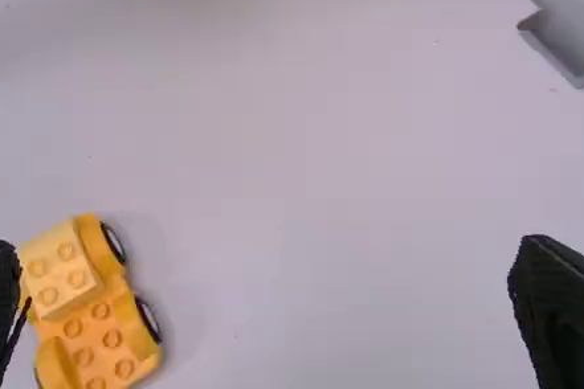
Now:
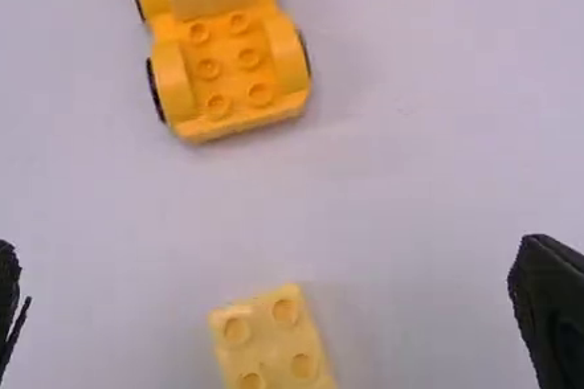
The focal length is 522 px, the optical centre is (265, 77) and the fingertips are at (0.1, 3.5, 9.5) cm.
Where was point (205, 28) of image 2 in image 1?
[75, 322]
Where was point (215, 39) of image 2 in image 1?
[84, 328]
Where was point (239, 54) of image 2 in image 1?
[103, 338]
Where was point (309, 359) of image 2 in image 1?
out of view
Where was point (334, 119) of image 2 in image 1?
[184, 358]
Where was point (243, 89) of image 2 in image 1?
[110, 367]
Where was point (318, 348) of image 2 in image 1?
out of view
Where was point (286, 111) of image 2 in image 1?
[145, 373]
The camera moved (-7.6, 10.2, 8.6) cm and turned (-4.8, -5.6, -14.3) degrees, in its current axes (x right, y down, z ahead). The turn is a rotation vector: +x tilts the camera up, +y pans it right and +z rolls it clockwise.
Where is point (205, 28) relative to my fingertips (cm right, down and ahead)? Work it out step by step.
Match in image 1: (75, 322)
Lens distortion: small
Without the rotation = (75, 322) rotated by (4.8, 5.6, 14.3) degrees = (90, 220)
Parallax in y = 220 - 28 = 192 px
Pixels from centre = 220 - 77 = 143 px
Depth = (focal length * move down - pixels from centre * move ahead) / parallax = (522 * 10.2 - 143 * 8.6) / 192 = (5324.4 - 1229.8) / 192 = 4094.6 / 192 = 21.3 cm
Right of the camera = (x - centre x) * depth / focal length = (205 - 265) * 21.3 / 522 = -2.4 cm
Down from the camera = (y - centre y) * depth / focal length = (28 - 77) * 21.3 / 522 = -2.0 cm
From the fingertips = (right, down, depth) - fingertips = (-2.4, -2.0, 21.3) - (0.1, 3.5, 9.5) = (-2.5, -5.5, 11.8) cm
If I closed now, would that point be between the fingertips? no
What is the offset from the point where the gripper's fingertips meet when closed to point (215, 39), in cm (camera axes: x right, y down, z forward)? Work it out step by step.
Match in image 1: (84, 328)
Lens distortion: small
Without the rotation = (84, 328) rotated by (4.8, 5.6, 14.3) degrees = (97, 227)
Parallax in y = 227 - 39 = 188 px
Pixels from centre = 227 - 77 = 150 px
Depth = (focal length * move down - pixels from centre * move ahead) / parallax = (522 * 10.2 - 150 * 8.6) / 188 = (5324.4 - 1290) / 188 = 4034.4 / 188 = 21.5 cm
Right of the camera = (x - centre x) * depth / focal length = (215 - 265) * 21.5 / 522 = -2.1 cm
Down from the camera = (y - centre y) * depth / focal length = (39 - 77) * 21.5 / 522 = -1.6 cm
From the fingertips = (right, down, depth) - fingertips = (-2.1, -1.6, 21.5) - (0.1, 3.5, 9.5) = (-2.2, -5.1, 12.0) cm
If I closed now, would that point be between the fingertips? no
